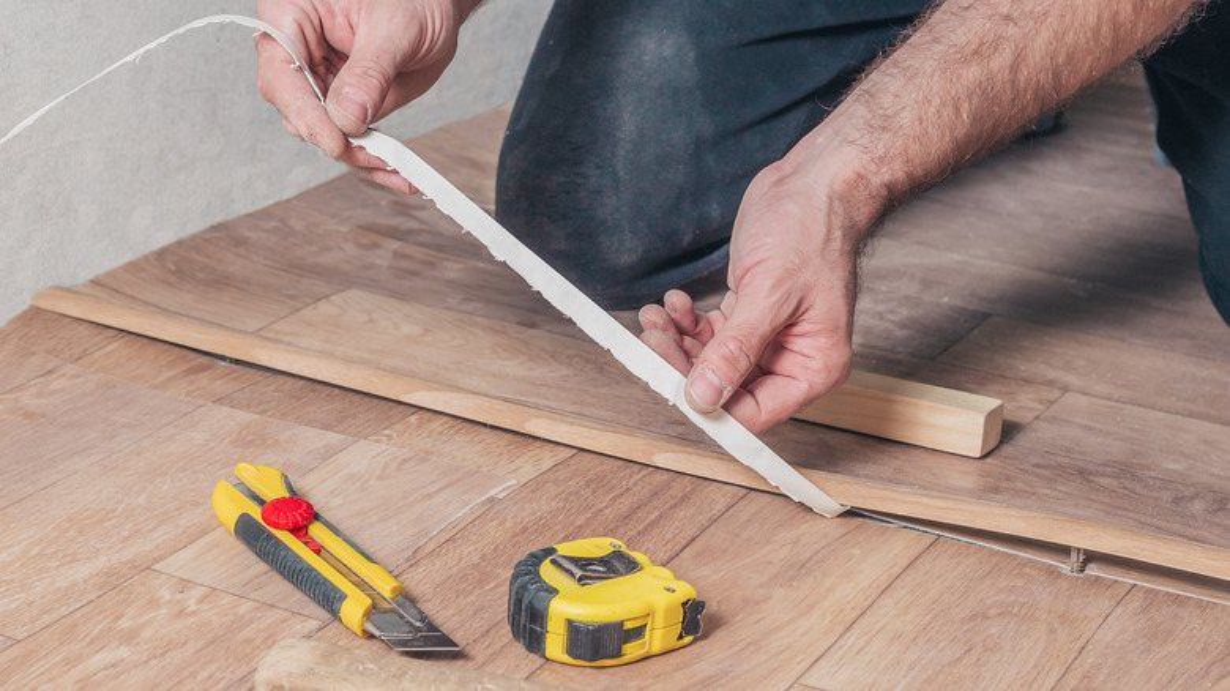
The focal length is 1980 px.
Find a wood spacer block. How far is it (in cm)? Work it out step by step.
Position in the image: (912, 414)
Endpoints: (800, 410), (1002, 426)
Span in pixels = √((1002 - 800)² + (426 - 410)²) = 203 px
True span ≈ 9.9 cm
Distance from the camera = focal length · true span / span in pixels = 1980 · 9.9 / 203 = 96.6 cm
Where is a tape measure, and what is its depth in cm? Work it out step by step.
Position in the image: (600, 605)
Endpoints: (508, 595), (699, 614)
Span in pixels = √((699 - 508)² + (614 - 595)²) = 192 px
True span ≈ 7.7 cm
Distance from the camera = focal length · true span / span in pixels = 1980 · 7.7 / 192 = 79.4 cm
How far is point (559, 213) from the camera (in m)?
1.184
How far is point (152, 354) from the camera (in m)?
1.052
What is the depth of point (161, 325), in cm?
105.9
